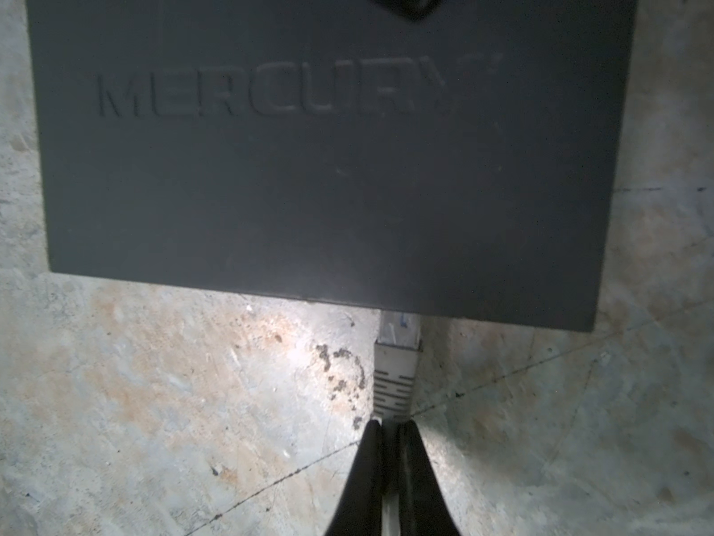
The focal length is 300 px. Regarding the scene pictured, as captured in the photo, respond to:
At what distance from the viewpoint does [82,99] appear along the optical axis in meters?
0.096

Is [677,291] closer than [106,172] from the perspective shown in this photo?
Yes

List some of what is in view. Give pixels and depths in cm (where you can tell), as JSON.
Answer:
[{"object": "Mercury switch", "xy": [319, 162], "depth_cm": 7.8}, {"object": "bench", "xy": [134, 394], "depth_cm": 14.0}, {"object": "grey Ethernet plug", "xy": [396, 366]}]

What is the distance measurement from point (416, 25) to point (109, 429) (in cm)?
18.9

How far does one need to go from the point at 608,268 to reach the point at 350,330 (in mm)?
82

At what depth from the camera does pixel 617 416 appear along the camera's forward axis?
8.4cm

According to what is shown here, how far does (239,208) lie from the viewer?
86 mm

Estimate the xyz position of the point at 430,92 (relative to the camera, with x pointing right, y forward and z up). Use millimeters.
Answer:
(18, 69, 38)

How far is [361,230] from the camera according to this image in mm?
78

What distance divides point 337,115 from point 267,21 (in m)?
0.028

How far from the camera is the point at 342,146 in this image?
2.99 inches

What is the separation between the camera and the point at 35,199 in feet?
0.469

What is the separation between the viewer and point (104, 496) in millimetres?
154

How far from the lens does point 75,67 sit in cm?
9.5

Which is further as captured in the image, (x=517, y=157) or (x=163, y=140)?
(x=163, y=140)

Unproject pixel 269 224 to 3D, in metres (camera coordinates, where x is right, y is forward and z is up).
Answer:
(-0.023, 0.084, 0.011)

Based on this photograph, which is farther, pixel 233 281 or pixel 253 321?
pixel 253 321

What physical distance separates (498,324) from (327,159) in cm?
6.8
